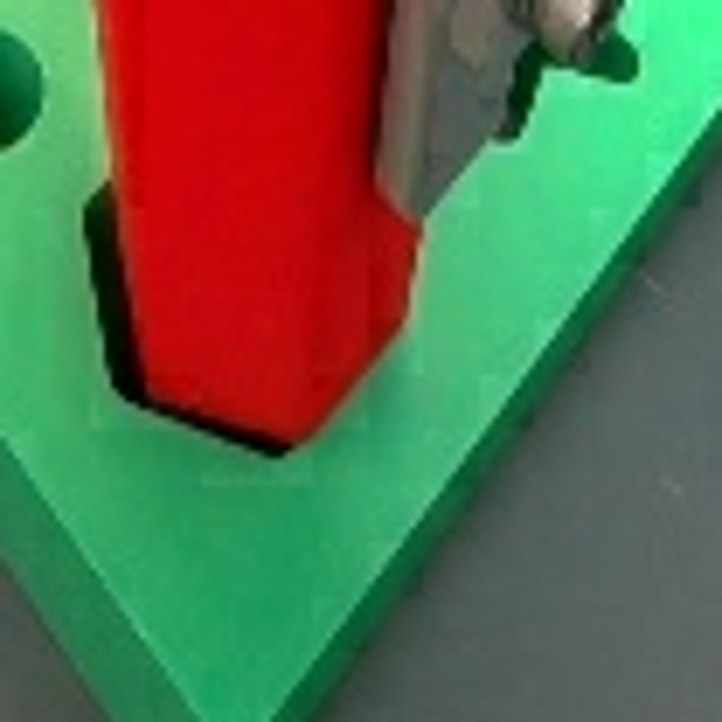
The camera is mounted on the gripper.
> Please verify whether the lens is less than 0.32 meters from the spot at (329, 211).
Yes
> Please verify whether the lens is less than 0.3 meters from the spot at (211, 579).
Yes
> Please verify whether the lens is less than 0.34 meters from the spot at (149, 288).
Yes
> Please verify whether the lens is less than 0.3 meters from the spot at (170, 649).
Yes
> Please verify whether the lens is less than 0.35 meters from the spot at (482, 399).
Yes
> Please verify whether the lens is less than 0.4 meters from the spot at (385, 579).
Yes
